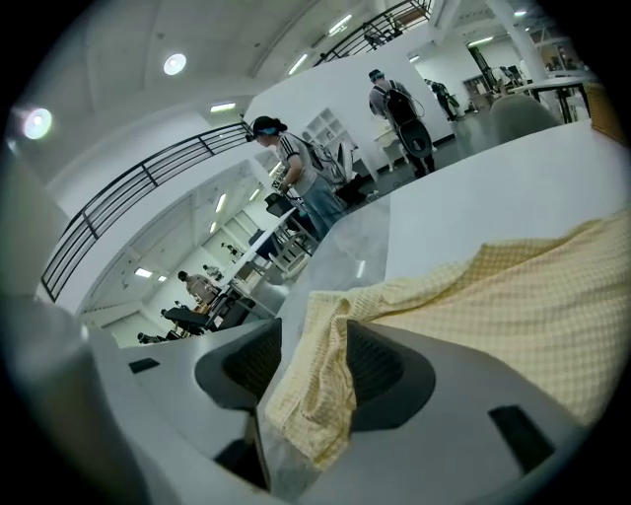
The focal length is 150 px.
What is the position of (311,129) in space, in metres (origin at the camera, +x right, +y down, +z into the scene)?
(-0.124, -2.836, 2.973)

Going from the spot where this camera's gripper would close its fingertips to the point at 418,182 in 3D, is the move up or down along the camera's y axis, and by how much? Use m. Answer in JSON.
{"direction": "up", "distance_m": 0.218}

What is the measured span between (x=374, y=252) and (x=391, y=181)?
2.719m

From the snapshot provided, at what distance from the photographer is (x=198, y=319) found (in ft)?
3.507

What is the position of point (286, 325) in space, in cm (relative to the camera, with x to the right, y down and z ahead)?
(-5.7, 14.6, 26.3)

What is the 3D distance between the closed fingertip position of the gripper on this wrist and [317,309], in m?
0.103

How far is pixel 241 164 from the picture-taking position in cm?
330.1

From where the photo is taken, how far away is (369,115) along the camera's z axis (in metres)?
2.397

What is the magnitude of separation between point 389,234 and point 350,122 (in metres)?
3.652

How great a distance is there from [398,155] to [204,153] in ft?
14.622

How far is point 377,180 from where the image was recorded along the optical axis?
292.2cm

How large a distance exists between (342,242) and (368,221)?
80 mm

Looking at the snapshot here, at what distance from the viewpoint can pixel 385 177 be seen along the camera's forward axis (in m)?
2.761

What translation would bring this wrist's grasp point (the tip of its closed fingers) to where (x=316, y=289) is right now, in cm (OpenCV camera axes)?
(0.8, 2.6, 18.0)

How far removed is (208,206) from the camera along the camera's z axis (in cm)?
392.7

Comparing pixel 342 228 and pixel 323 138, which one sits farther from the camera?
pixel 323 138

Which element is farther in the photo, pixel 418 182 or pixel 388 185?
pixel 388 185

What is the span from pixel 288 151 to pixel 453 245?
1.127 metres

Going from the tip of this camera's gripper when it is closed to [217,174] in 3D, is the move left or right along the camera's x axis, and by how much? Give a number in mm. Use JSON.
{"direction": "left", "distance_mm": 2209}

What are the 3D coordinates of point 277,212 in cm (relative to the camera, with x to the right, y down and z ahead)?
(-70.6, -67.3, 262.6)

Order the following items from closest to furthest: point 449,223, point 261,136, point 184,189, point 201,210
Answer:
point 449,223 < point 261,136 < point 184,189 < point 201,210

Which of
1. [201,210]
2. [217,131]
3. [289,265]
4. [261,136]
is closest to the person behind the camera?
[261,136]

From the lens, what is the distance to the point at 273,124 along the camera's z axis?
95.8 cm

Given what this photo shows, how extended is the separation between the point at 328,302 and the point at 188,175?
12.408ft

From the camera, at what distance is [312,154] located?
3.456 feet

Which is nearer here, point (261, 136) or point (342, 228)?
point (342, 228)

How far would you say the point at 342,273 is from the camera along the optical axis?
0.271m
